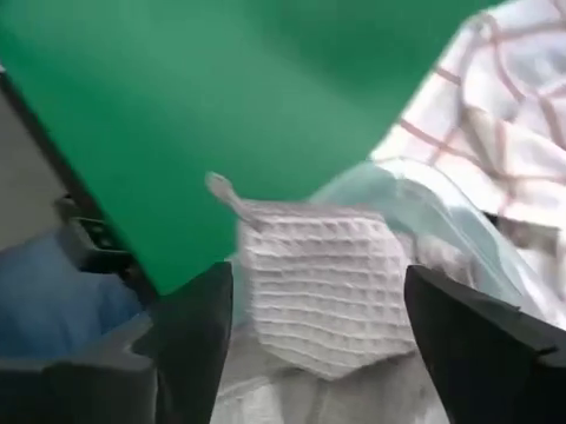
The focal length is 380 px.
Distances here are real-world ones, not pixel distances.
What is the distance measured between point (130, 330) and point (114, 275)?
33.9 cm

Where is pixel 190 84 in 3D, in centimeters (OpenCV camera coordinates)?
(-9.8, -13.5, 40.4)

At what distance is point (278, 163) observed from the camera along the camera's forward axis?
355 mm

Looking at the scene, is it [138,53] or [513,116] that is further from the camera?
[138,53]

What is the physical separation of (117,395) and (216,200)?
12.60 inches

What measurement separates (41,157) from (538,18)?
521 mm

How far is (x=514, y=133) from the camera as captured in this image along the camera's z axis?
0.274 meters

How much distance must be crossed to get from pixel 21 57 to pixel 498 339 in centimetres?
61.2

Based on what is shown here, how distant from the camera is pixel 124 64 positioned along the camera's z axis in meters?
0.437

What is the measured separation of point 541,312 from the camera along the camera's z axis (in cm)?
21.7

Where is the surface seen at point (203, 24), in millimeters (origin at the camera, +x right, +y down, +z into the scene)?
(-87, -205, 416)

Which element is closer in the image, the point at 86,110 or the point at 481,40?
the point at 481,40

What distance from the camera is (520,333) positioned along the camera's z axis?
6.5 cm

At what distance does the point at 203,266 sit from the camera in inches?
13.88

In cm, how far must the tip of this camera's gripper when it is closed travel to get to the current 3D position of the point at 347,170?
23.6

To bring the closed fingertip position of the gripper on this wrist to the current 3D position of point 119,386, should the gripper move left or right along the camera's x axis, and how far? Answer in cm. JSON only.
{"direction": "left", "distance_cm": 3.2}

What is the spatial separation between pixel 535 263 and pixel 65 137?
474mm

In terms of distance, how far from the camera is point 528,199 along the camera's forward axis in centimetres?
25.9

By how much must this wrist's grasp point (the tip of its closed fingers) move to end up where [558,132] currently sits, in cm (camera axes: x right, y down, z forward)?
(18.2, -7.5, 15.6)

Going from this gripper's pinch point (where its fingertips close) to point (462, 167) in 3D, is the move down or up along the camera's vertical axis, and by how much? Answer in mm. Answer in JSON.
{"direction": "up", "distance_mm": 53}

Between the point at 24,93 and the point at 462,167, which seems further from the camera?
the point at 24,93

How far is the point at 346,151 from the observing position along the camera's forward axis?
1.109ft

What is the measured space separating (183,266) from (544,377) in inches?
12.99

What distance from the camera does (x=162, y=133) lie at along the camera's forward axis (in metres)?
0.400

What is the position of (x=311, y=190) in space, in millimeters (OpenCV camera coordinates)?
(25, -19, 339)
